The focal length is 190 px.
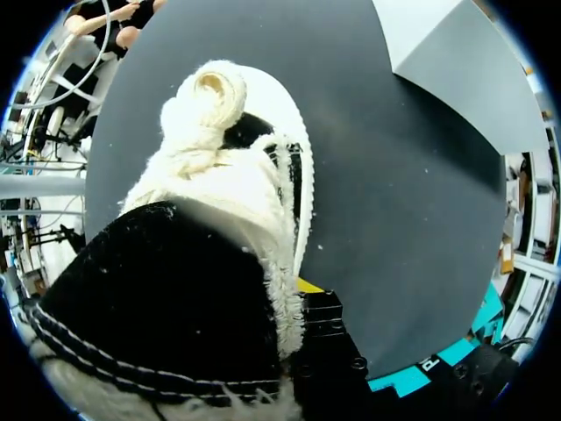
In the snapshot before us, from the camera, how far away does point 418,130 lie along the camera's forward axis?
134 mm

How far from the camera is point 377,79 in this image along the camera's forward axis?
0.131m

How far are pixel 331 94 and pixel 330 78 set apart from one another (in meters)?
0.018

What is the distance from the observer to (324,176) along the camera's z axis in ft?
0.450

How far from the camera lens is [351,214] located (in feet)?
0.456

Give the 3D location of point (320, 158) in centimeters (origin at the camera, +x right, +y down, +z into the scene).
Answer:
(3.1, -3.8, 13.6)

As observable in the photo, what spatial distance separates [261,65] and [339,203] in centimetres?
14.1

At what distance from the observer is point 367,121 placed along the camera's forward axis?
5.29 inches

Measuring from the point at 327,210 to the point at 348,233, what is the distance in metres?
0.026

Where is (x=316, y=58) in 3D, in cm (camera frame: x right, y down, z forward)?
(3.4, -14.1, 13.0)

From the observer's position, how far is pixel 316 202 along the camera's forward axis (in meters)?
0.138

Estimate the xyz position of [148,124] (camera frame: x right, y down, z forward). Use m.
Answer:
(-0.128, -0.082, 0.133)

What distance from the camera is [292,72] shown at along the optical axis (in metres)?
0.132

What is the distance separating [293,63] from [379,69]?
0.092 metres

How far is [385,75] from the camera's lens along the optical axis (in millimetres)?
131

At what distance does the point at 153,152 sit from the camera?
13.5 centimetres

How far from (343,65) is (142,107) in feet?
0.677

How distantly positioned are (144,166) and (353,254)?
0.202m
